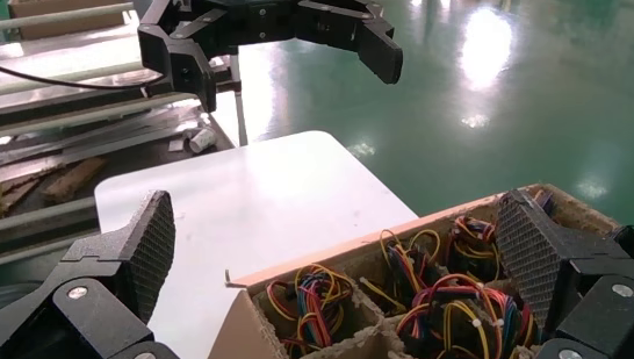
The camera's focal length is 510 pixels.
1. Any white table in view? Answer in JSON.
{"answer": true}
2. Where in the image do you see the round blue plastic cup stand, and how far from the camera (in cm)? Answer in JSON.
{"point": null, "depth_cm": null}
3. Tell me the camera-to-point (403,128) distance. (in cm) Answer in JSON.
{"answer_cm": 272}
